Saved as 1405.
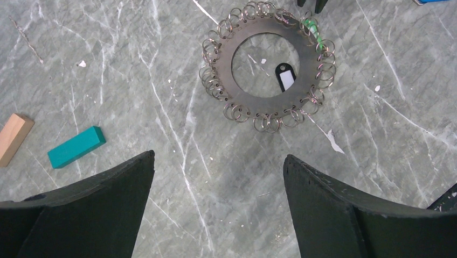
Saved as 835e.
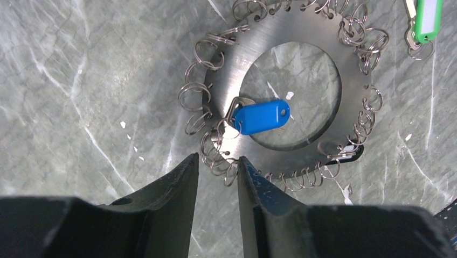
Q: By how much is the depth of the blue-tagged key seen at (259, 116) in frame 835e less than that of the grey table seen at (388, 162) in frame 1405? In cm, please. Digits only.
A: 9.4
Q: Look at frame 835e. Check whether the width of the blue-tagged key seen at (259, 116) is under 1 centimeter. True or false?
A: false
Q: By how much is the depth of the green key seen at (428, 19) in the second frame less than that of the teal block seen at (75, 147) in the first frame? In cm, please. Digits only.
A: 12.2
